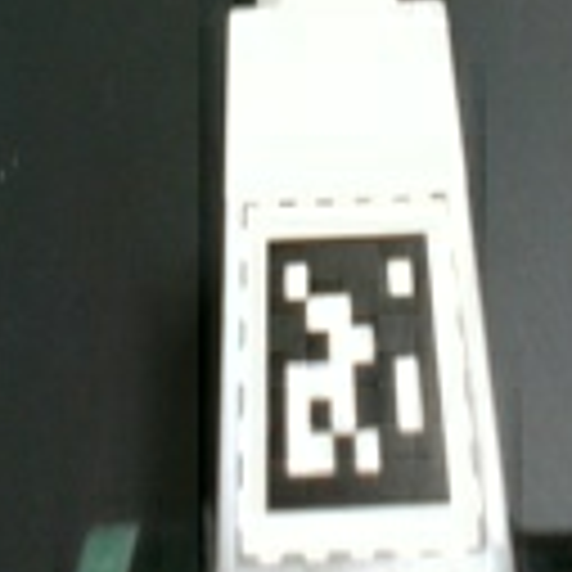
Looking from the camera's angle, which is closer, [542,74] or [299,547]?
[299,547]

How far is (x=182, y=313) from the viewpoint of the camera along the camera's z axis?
117 millimetres

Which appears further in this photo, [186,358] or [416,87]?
[186,358]

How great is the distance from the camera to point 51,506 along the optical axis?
107 mm

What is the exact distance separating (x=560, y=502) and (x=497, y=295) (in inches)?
0.84

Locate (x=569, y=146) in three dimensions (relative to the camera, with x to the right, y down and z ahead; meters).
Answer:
(0.052, -0.014, 0.127)

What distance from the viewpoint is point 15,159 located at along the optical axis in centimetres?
12.7

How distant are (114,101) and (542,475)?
0.269 ft

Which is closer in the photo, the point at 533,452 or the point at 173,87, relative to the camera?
the point at 533,452

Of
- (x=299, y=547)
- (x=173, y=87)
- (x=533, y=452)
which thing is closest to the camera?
(x=299, y=547)

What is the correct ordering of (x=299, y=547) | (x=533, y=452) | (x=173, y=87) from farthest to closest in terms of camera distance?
(x=173, y=87)
(x=533, y=452)
(x=299, y=547)

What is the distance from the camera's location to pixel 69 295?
11.8 centimetres

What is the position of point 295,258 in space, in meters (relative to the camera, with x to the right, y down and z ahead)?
(0.001, -0.002, 0.075)

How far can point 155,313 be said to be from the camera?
0.384 feet

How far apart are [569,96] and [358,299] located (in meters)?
0.077

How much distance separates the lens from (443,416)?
68 millimetres

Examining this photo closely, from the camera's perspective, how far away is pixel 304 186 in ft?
0.255

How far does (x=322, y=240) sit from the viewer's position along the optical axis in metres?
0.075

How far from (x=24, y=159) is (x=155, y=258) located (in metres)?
0.027

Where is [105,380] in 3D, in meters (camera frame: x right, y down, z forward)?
(-0.028, 0.008, 0.113)

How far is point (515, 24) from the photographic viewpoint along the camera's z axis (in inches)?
5.35

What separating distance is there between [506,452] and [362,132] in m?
0.046

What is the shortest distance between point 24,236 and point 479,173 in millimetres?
79
